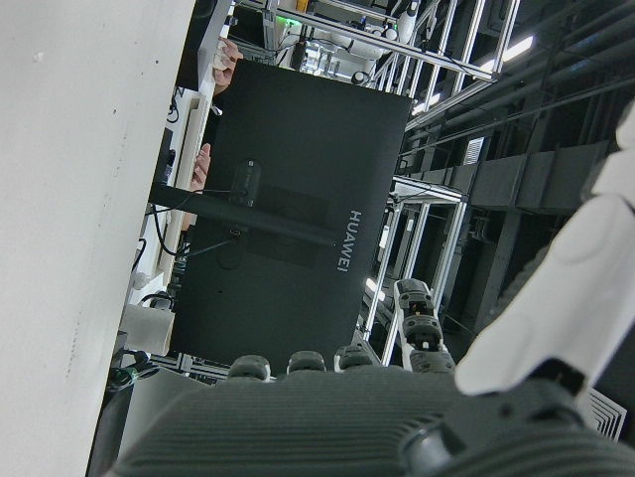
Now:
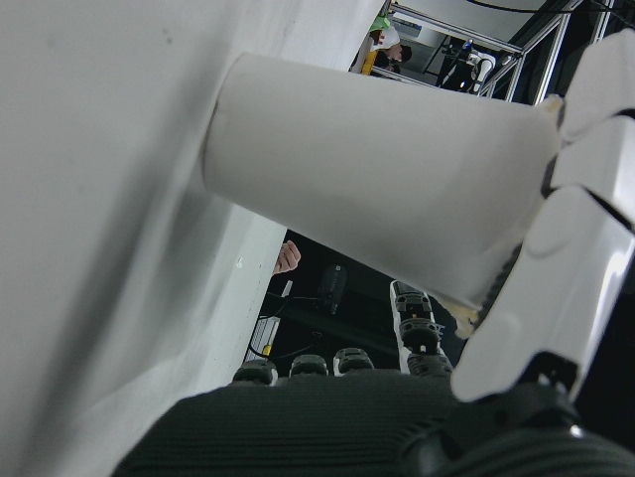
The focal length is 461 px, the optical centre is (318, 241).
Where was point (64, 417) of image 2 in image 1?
out of view
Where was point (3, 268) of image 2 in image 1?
out of view
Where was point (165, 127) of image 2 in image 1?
out of view
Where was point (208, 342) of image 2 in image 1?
[13, 144]
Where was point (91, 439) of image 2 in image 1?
out of view
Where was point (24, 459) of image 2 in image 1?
out of view
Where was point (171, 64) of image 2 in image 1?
out of view
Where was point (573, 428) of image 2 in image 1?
on the gripper
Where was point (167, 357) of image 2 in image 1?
out of view
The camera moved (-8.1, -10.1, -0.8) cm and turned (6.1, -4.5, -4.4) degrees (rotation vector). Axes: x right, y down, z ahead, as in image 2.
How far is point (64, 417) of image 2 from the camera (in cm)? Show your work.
In image 1: out of view, so can't triangulate
Depth by eye ≈ 11.6 cm
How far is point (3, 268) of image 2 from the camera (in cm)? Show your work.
In image 1: out of view, so can't triangulate
Depth by eye ≈ 7.4 cm
